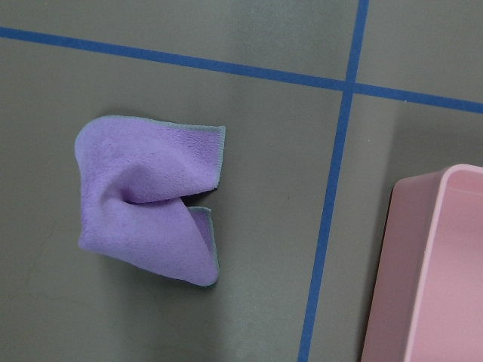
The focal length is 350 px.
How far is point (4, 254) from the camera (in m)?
0.356
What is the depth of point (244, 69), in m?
0.350
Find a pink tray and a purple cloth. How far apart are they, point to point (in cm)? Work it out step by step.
Pink tray: pixel (426, 311), depth ~ 34.5 cm
Purple cloth: pixel (139, 164), depth ~ 27.9 cm
Gap in the image plane ~ 30.0 cm
Depth gap = 34.5 - 27.9 = 6.6 cm
Total distance = sqrt(gap in the image plane**2 + depth gap**2) = sqrt(30.0**2 + 6.6**2) = 30.7 cm
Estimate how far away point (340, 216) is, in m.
0.349
